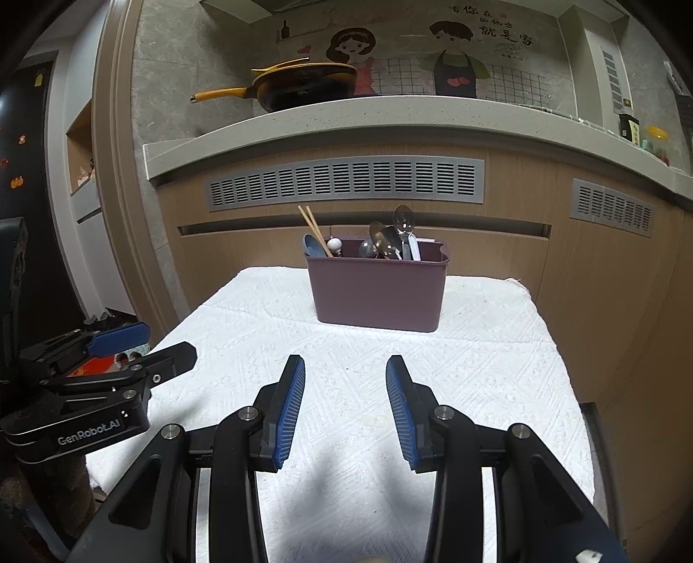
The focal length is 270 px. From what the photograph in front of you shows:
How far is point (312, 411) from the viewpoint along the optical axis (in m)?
0.254

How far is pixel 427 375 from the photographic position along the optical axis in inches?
11.18

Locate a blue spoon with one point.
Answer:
(311, 246)

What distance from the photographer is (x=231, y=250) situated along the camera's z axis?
604mm

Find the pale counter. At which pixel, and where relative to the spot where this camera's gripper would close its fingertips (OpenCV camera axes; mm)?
(390, 113), offset (73, -331, 229)

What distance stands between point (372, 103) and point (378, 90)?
623mm

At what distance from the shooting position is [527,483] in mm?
45

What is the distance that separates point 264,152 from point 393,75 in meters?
0.686

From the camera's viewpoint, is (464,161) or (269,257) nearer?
(464,161)

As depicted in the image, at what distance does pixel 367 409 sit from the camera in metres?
0.253

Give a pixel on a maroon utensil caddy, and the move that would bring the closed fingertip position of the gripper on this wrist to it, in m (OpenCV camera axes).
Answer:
[377, 295], offset (0.041, -0.034, 0.215)

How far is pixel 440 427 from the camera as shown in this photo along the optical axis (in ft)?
0.240

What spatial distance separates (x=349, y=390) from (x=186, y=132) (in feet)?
2.842

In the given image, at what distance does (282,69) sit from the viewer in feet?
1.550

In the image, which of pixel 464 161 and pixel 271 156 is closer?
pixel 464 161

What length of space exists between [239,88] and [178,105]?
20.7 centimetres

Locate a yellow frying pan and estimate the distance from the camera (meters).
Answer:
(303, 85), 0.524 meters

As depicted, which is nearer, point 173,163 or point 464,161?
point 464,161

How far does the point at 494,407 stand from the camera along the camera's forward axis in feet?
0.748

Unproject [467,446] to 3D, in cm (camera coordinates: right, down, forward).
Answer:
(3.5, 4.4, 6.2)

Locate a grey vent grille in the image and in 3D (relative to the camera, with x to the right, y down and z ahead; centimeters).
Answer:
(347, 182), at (0.4, -20.4, 46.1)

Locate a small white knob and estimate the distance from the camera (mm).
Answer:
(335, 245), 388 mm

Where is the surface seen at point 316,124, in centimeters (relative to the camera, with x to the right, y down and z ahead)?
(-4.9, -29.4, 39.6)
